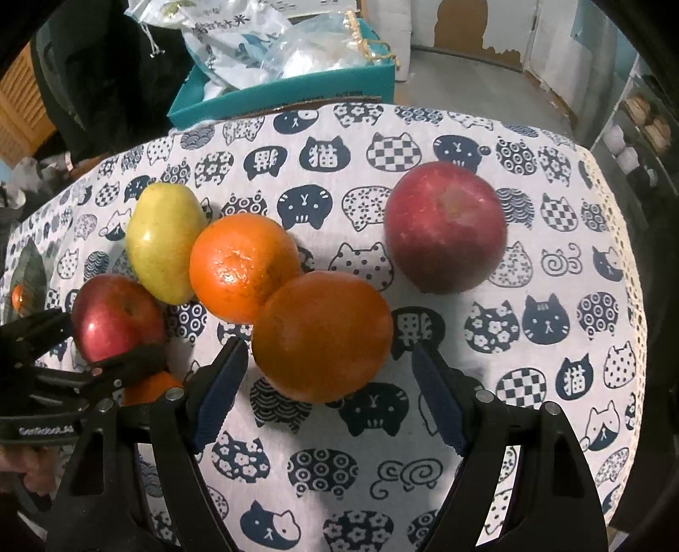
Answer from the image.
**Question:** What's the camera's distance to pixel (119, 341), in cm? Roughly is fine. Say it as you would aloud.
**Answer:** eleven centimetres

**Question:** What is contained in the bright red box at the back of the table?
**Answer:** The box is teal; it holds plastic bags.

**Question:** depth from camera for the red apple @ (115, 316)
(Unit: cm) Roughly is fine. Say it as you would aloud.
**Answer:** eleven centimetres

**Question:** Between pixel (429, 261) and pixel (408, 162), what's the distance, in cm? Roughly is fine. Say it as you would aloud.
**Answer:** ten centimetres

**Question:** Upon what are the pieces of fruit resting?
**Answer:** A patterned tablecloth

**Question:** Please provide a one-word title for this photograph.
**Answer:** Fruit

